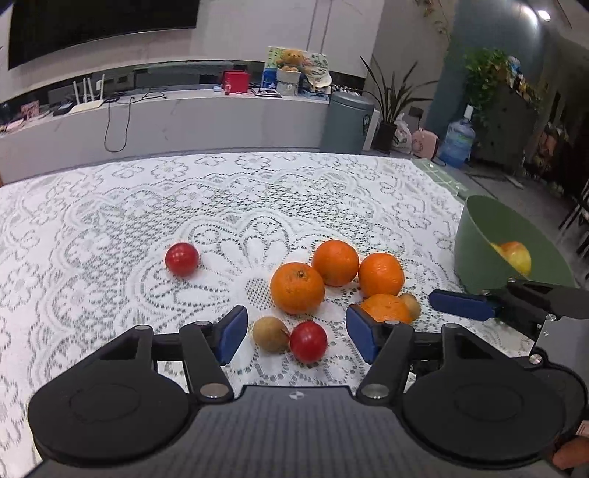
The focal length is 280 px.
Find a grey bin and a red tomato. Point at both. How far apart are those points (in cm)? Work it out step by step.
Grey bin: pixel (348, 111), depth ≈ 132.6 cm
Red tomato: pixel (307, 337), depth ≈ 19.1 cm
Gap across the image ≈ 82.8 cm
Depth gap = 132.6 − 19.1 = 113.5 cm
Distance = √(gap across the image² + depth gap²) = √(82.8² + 113.5²) = 140.5 cm
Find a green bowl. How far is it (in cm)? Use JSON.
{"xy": [487, 221], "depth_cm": 34.0}
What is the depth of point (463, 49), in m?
1.619
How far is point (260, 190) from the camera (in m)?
0.378
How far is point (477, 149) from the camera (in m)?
2.119
